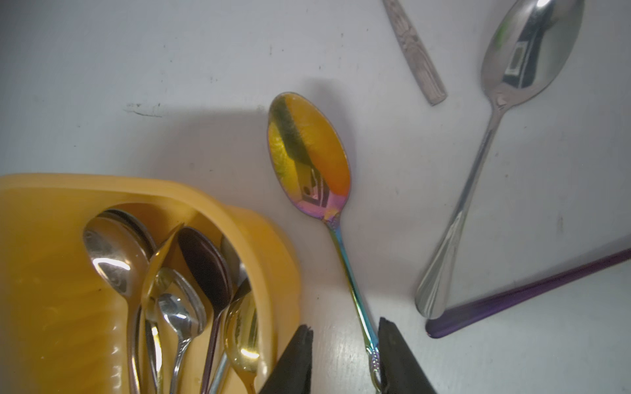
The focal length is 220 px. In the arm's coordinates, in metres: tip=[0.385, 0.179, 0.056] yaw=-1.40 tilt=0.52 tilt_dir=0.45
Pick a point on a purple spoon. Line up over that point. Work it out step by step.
Purple spoon: pixel (467, 314)
Spot straight below the gripper: (345, 295)
Error right in the image ≈ 0.070 m
Error up in the image ≈ -0.006 m
Image right, in the arm's axes = (cos(yaw), sin(yaw)) = (cos(-1.40), sin(-1.40)) = (0.170, -0.985)
Image up, in the arm's axes = (-sin(yaw), cos(yaw)) = (0.985, 0.170)
Move = error right · image right + error up · image up = 0.070 · (0.170, -0.985) + (-0.006) · (0.985, 0.170) = (0.006, -0.070) m
Goal = tip + move = (0.385, 0.179) + (0.006, -0.070) = (0.391, 0.109) m
Length of the move = √(0.006² + (-0.070)²) = 0.070 m
Already lined up (within 0.02 m)? 0.070 ≥ 0.02, so no
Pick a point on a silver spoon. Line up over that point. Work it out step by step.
Silver spoon: pixel (531, 45)
Spot straight below the gripper: (345, 295)
Error right in the image ≈ 0.097 m
Error up in the image ≈ 0.129 m
Image right, in the arm's axes = (cos(yaw), sin(yaw)) = (cos(-1.40), sin(-1.40)) = (0.170, -0.985)
Image up, in the arm's axes = (-sin(yaw), cos(yaw)) = (0.985, 0.170)
Move = error right · image right + error up · image up = 0.097 · (0.170, -0.985) + 0.129 · (0.985, 0.170) = (0.144, -0.074) m
Goal = tip + move = (0.385, 0.179) + (0.144, -0.074) = (0.529, 0.105) m
Length of the move = √(0.144² + (-0.074)²) = 0.162 m
Already lined up (within 0.02 m)? 0.162 ≥ 0.02, so no
